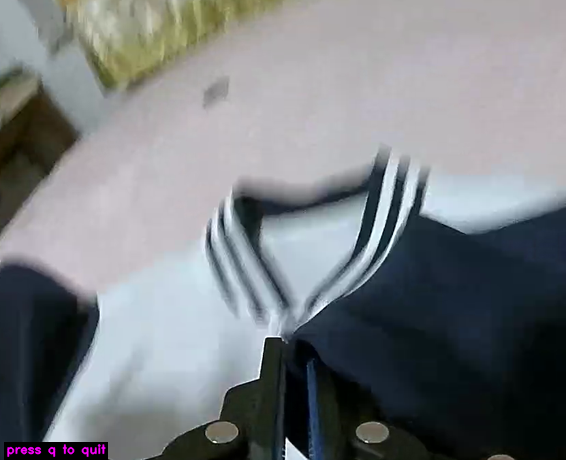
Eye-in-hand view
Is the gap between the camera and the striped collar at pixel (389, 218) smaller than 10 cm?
No.

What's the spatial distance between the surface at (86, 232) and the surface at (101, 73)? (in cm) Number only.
83.9

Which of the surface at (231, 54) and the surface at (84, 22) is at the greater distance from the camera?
surface at (84, 22)

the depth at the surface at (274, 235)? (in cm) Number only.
34.8

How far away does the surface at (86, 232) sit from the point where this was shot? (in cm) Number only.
59.9

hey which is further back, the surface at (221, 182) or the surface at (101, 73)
surface at (101, 73)

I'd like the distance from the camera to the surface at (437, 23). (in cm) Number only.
51.4

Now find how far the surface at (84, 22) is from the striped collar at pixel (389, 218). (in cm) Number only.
123.2

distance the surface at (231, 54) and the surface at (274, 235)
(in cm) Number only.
68.0

